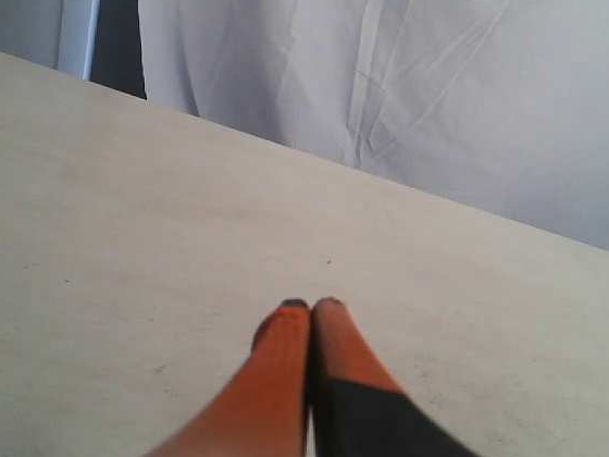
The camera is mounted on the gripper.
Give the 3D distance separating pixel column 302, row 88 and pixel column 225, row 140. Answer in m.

about 0.194 m

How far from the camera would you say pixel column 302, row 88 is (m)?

about 0.785 m

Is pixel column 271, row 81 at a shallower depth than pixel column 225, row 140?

no

